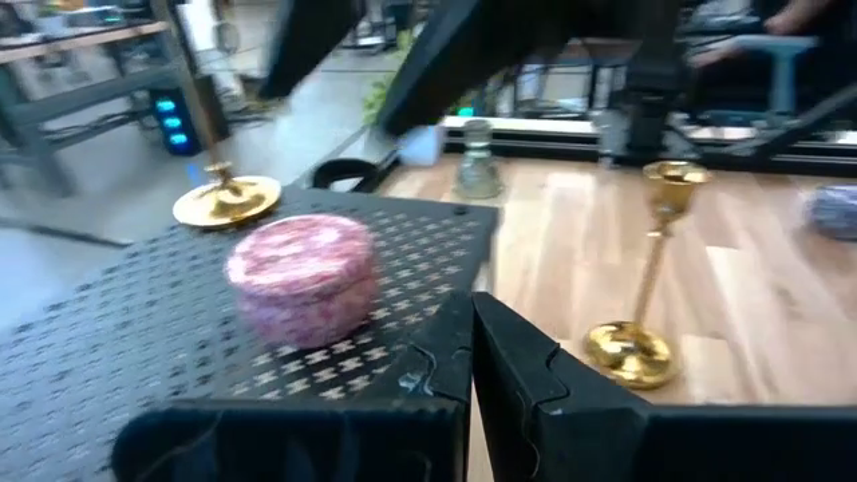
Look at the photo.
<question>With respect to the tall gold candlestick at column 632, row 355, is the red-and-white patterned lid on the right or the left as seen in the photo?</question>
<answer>Left</answer>
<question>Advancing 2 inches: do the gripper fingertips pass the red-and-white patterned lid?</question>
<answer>No</answer>
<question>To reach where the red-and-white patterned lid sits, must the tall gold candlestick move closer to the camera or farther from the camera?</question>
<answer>Closer</answer>
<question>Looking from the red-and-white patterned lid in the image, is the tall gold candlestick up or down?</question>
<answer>Down</answer>
